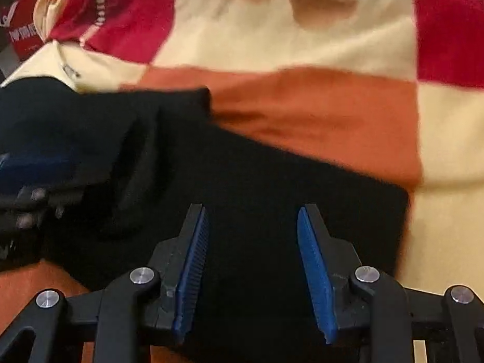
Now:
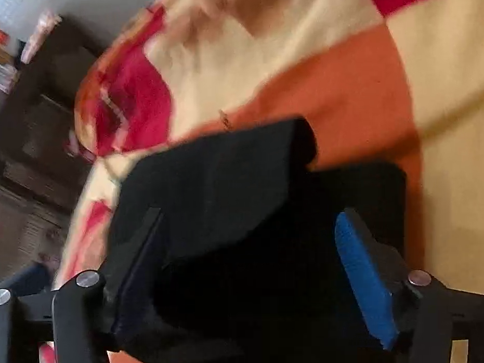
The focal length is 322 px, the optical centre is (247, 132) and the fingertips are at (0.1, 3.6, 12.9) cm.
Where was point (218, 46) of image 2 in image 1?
[255, 8]
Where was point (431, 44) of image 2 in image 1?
[446, 122]
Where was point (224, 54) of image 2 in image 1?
[255, 18]
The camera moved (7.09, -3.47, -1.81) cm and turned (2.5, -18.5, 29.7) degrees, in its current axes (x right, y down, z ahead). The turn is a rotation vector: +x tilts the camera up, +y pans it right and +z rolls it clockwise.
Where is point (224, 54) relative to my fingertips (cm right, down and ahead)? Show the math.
Same point in image 1: (255, 18)
Lens distortion: small
Corrected for the turn = (255, 18) rotated by (-2.5, 18.5, -29.7) degrees = (301, 14)
Disparity in x = 301 - 224 = 77 px
Pixels from centre = 301 - 247 = 54 px
Depth = (focal length * move right - pixels from centre * move ahead) / disparity = (322 * 7.09 - 54 * (-1.81)) / 77 = (2282.98 - (-97.74)) / 77 = 2380.72 / 77 = 30.9 cm
Right of the camera ~ -2.2 cm
Down from the camera ~ -7.7 cm
From the fingertips = (right, down, depth) - fingertips = (-2.2, -7.7, 30.9) - (0.1, 3.6, 12.9) = (-2.3, -11.3, 18.0) cm
Between the fingers? no
